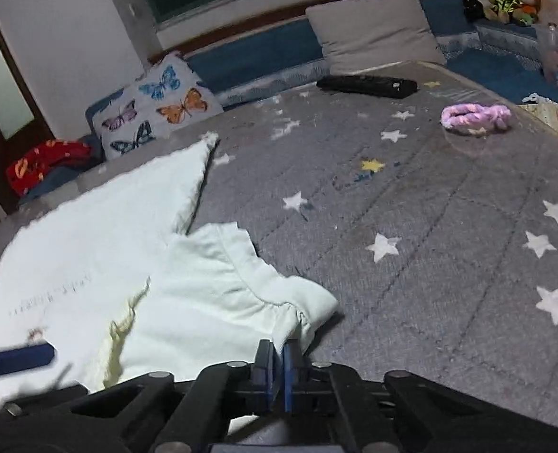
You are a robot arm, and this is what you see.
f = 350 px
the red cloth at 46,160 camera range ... 148.0 centimeters
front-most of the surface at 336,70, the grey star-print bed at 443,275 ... The grey star-print bed at 443,275
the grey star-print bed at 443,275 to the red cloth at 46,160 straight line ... 184.1 centimeters
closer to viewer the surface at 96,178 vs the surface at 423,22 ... The surface at 96,178
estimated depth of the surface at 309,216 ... 27.1 centimeters
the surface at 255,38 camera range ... 167.9 centimeters
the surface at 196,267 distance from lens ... 23.6 centimeters
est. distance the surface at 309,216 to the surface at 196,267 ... 9.4 centimeters
